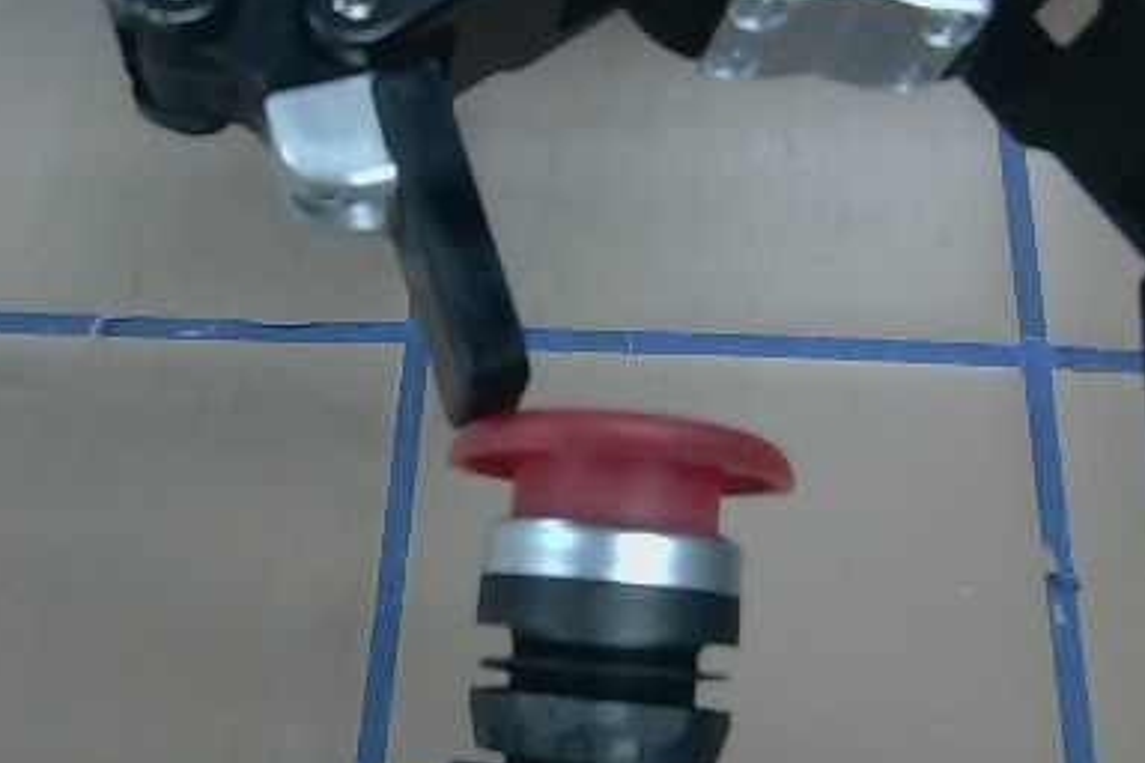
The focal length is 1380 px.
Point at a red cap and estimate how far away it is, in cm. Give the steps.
Position in the image: (603, 469)
Opposite edges: (455, 448), (789, 490)
Apparent size = sqrt((789 - 455)^2 + (490 - 448)^2) = 337 px
Actual size ≈ 3.6 cm
Depth = focal length * actual size / apparent size = 1380 * 3.6 / 337 = 14.7 cm
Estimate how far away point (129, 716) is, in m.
0.496
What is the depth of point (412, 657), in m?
0.498
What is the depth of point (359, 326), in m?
0.562
